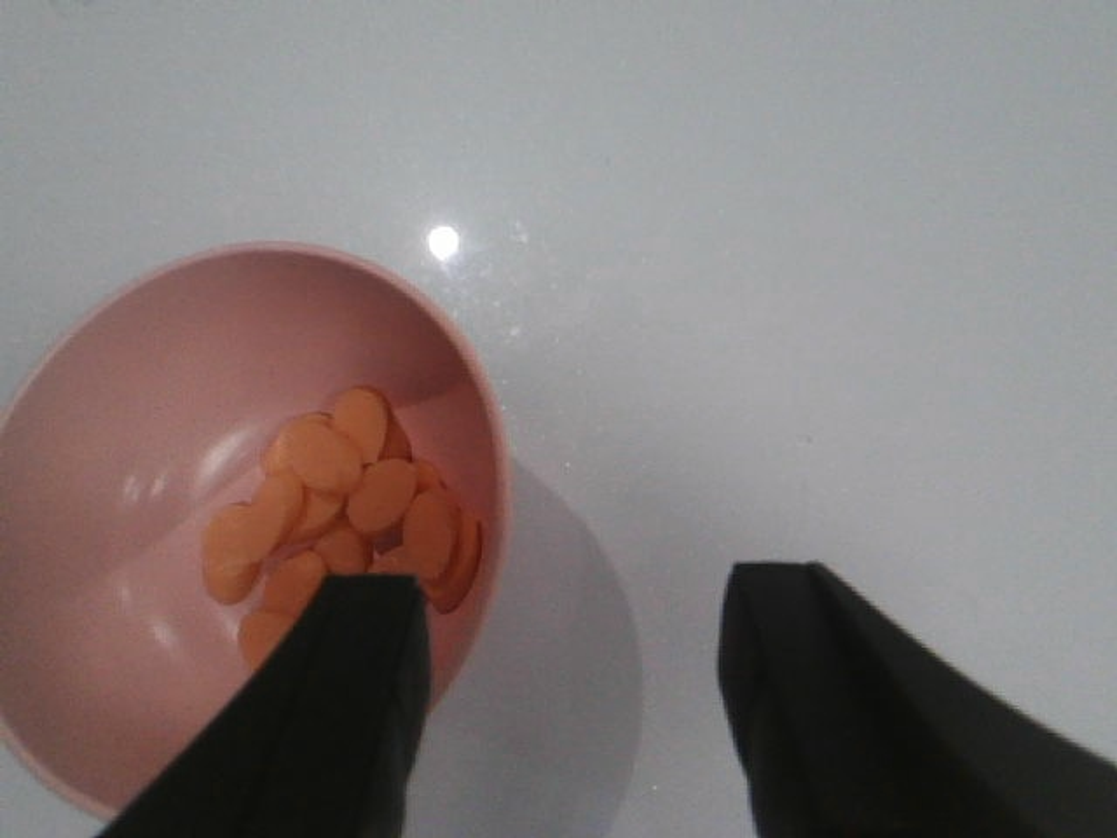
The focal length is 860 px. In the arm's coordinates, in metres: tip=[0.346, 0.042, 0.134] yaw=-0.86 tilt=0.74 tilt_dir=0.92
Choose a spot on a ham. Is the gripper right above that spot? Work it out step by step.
Ham: pixel (356, 500)
Spot straight below the gripper: (663, 677)
Gap right in the picture: about -0.080 m
Gap up in the picture: about 0.049 m
Picture right, in the arm's axes = (cos(yaw), sin(yaw)) = (cos(-0.86), sin(-0.86)) = (0.652, -0.758)
Picture up, in the arm's axes = (-sin(yaw), cos(yaw)) = (0.758, 0.652)
Move = gap right * picture right + gap up * picture up = -0.080 * (0.652, -0.758) + 0.049 * (0.758, 0.652) = (-0.015, 0.093) m
Goal = tip + move = (0.346, 0.042) + (-0.015, 0.093) = (0.331, 0.135) m
Length of the move = sqrt((-0.015)^2 + 0.093^2) = 0.094 m
Lined up (within 0.02 m)? 0.094 >= 0.02, so no
